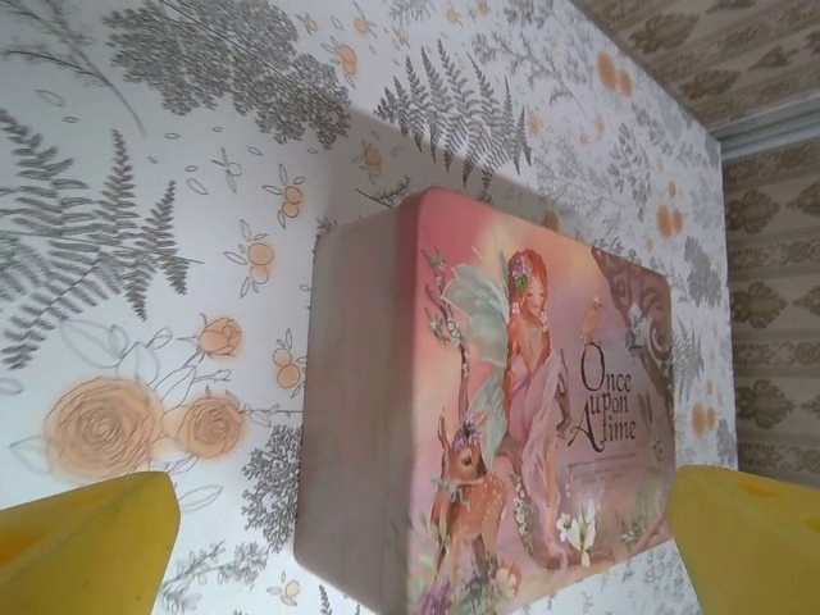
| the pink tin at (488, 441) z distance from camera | 0.212 m |
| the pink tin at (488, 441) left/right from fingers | right by 0.029 m |
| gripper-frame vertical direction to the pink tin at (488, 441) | down |
